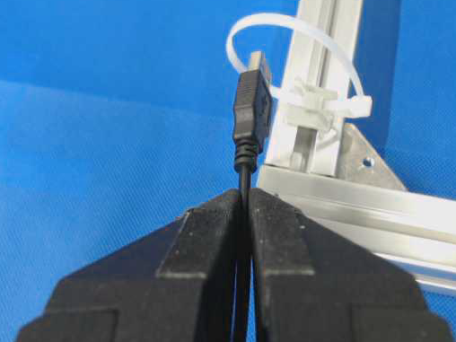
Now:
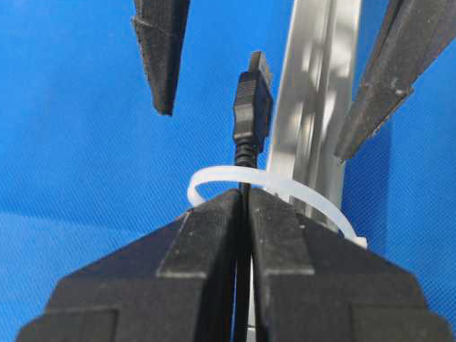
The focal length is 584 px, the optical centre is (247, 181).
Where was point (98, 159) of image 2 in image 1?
[145, 52]
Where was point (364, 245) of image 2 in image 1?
[371, 103]
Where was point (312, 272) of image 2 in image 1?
on the gripper
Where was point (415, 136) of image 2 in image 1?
[418, 43]
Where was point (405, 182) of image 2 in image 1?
[408, 79]
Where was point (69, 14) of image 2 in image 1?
out of view
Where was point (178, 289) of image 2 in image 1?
on the gripper
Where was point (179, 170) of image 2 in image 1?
[215, 63]
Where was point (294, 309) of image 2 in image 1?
on the gripper
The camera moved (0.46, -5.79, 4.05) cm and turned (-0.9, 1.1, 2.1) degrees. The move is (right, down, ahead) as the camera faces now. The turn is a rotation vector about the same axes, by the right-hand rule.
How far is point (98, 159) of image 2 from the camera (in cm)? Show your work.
Match in image 1: (145, 52)
Lens distortion: small
Without the rotation = (145, 52) rotated by (0.9, -1.1, -2.1) degrees = (128, 46)
Parallax in y = 46 - 159 = -113 px
Pixels from centre = 46 - 181 = -135 px
Depth = (focal length * move down - pixels from centre * move ahead) / parallax = (584 * (-5.79) - (-135) * 4.05) / (-113) = (-3381.36 - (-546.75)) / (-113) = -2834.61 / (-113) = 25.1 cm
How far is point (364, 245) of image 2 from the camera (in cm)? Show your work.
Match in image 1: (371, 103)
Lens distortion: small
Without the rotation = (371, 103) rotated by (0.9, -1.1, -2.1) degrees = (357, 90)
Parallax in y = 90 - 245 = -155 px
Pixels from centre = 90 - 181 = -91 px
Depth = (focal length * move down - pixels from centre * move ahead) / parallax = (584 * (-5.79) - (-91) * 4.05) / (-155) = (-3381.36 - (-368.55)) / (-155) = -3012.81 / (-155) = 19.4 cm
